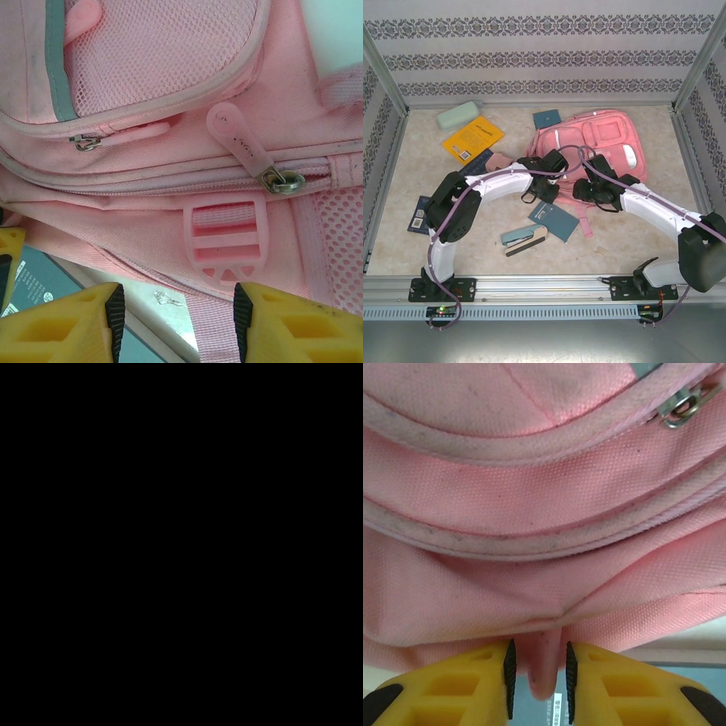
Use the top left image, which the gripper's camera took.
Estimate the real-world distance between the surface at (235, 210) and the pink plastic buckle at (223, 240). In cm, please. 1.3 cm
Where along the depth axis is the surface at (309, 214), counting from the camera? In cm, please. 11.5 cm
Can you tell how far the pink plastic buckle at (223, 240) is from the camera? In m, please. 0.120 m
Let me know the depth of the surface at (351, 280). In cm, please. 11.1 cm
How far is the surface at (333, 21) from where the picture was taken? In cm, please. 10.5 cm
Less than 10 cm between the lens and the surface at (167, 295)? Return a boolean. False
